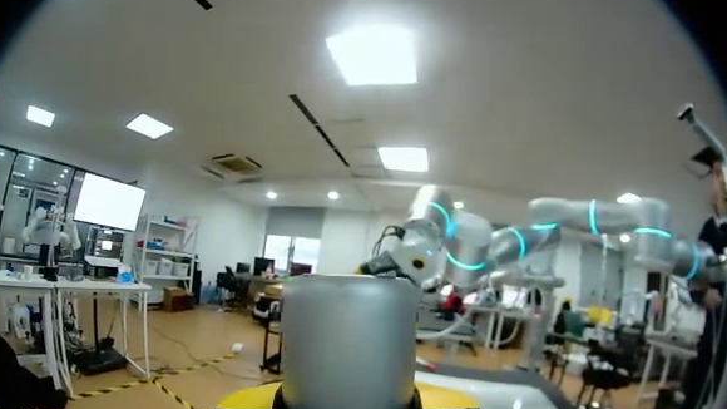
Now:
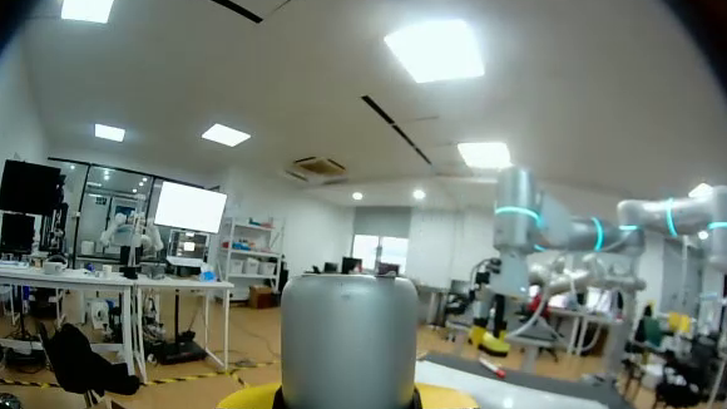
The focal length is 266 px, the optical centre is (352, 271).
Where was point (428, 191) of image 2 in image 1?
[342, 192]
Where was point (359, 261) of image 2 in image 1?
[271, 262]
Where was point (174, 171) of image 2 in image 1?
[96, 162]
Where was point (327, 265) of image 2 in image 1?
[239, 265]
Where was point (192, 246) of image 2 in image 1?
[109, 245]
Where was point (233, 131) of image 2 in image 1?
[157, 122]
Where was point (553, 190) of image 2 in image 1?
[466, 194]
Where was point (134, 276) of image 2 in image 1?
[54, 278]
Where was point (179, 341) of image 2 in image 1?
[100, 349]
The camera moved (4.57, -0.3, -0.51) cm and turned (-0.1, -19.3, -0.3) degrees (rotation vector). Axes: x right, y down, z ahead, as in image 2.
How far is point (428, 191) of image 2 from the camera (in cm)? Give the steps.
Match in image 1: (342, 192)
Lens distortion: small
With the camera's turn undone = (342, 192) rotated by (0.1, 19.3, 0.3) degrees = (435, 188)
Disparity in x = 435 - 428 = 7 px, too small to triangulate
Depth by eye ≈ 448.0 cm
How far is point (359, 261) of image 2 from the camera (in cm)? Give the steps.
Match in image 1: (271, 262)
Lens distortion: small
With the camera's turn undone = (271, 262) rotated by (0.1, 19.3, 0.3) degrees = (363, 262)
Disparity in x = 363 - 359 = 4 px, too small to triangulate
Depth by eye ≈ 595.1 cm
